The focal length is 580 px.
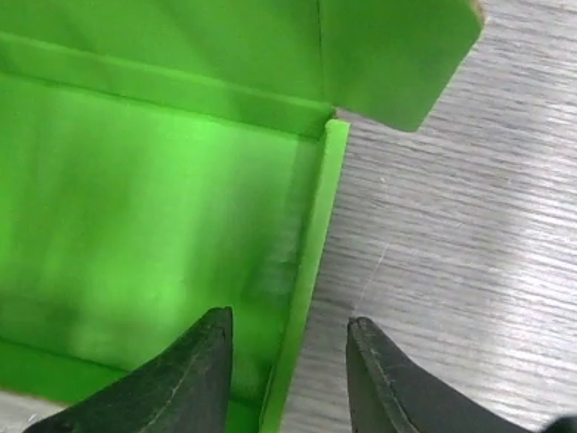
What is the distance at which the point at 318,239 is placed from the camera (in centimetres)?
13.2

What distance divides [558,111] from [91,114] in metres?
0.125

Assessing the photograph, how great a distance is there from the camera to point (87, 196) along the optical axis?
0.161 metres

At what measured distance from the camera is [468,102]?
154mm

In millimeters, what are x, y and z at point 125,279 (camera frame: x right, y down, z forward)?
(-45, 17, 160)

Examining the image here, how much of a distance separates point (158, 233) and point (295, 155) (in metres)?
0.043

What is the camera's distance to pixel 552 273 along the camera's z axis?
15.2 centimetres

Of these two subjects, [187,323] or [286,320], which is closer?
[286,320]

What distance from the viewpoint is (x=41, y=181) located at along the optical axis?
0.531 ft

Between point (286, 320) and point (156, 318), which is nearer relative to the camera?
point (286, 320)

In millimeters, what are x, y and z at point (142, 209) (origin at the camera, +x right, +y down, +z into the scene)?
(-40, -2, 160)

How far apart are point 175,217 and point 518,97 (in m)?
0.097

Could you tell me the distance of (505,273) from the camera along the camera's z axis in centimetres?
15.3

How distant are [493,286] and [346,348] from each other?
1.70 inches

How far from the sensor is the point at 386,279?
0.511 ft

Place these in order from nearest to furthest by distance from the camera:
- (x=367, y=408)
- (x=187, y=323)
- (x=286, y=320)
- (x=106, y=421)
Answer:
(x=106, y=421)
(x=367, y=408)
(x=286, y=320)
(x=187, y=323)

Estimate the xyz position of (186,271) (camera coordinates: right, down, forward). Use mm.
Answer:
(-28, 15, 158)

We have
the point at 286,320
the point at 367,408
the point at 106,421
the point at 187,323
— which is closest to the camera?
the point at 106,421

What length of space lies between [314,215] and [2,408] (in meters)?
0.111

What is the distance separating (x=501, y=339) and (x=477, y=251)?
0.081 feet

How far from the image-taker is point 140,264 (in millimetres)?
160

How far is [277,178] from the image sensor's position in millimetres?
156

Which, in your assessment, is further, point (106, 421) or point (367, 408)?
point (367, 408)
